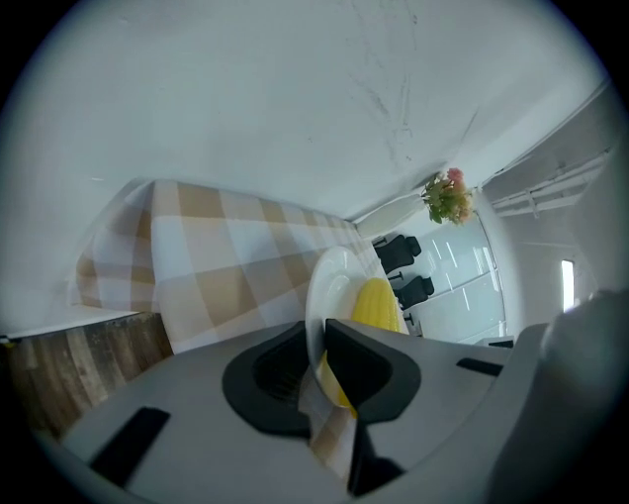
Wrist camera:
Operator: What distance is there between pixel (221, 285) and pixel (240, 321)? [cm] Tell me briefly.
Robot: Pixel (221, 285) and pixel (240, 321) sit about 2.5 centimetres from each other.
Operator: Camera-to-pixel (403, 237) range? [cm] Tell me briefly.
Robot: From the viewpoint of this photo, pixel (403, 237) is 222.7 centimetres away.
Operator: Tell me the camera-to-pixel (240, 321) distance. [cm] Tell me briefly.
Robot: The depth of pixel (240, 321) is 8.1 centimetres.
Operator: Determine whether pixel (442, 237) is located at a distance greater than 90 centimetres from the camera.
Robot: yes
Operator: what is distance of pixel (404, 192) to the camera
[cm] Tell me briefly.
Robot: The z-distance from the camera to pixel (404, 192) is 37.6 centimetres.
